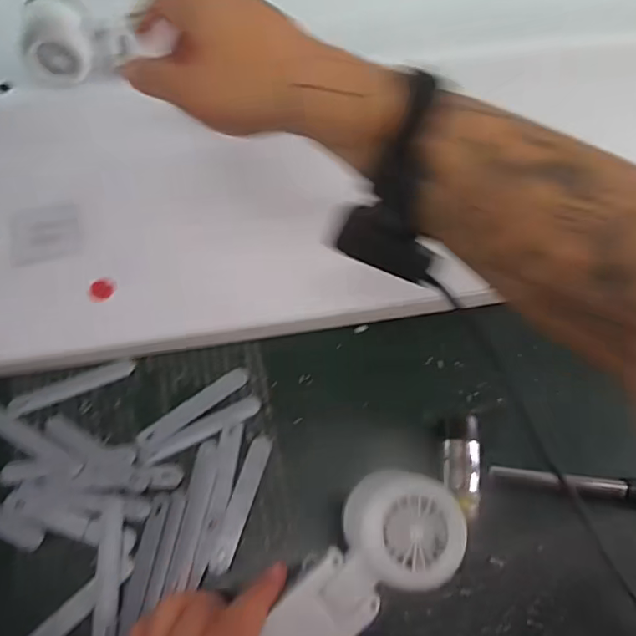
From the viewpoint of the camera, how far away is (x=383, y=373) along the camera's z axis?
0.413 meters

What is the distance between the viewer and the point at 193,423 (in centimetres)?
38.8

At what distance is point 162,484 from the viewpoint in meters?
0.362

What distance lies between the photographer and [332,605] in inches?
10.52

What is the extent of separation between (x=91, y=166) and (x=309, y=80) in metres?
0.265

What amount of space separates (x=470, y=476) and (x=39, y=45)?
51.9 cm

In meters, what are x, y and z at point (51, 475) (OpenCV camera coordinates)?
(-0.191, 0.113, 0.361)

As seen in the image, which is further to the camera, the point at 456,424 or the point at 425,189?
the point at 456,424

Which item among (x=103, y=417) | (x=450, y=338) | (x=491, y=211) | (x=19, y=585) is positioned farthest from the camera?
(x=450, y=338)

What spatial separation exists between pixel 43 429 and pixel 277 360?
18.5 cm

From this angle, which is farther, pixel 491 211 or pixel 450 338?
pixel 450 338

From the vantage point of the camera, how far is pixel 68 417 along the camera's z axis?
1.280ft

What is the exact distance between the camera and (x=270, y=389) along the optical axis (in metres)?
0.403

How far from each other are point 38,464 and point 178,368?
4.77 inches

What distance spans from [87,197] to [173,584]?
320 mm

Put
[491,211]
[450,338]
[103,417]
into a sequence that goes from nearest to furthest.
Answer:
[491,211] → [103,417] → [450,338]

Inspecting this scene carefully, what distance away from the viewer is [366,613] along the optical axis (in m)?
0.267

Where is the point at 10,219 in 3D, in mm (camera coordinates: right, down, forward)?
(-255, -81, 430)

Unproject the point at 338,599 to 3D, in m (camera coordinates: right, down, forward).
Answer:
(0.011, 0.150, 0.268)

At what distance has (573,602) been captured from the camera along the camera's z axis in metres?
0.339

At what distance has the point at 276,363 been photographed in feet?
1.358

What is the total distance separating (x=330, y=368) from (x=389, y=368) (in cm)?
4.7

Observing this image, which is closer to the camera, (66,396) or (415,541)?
(415,541)
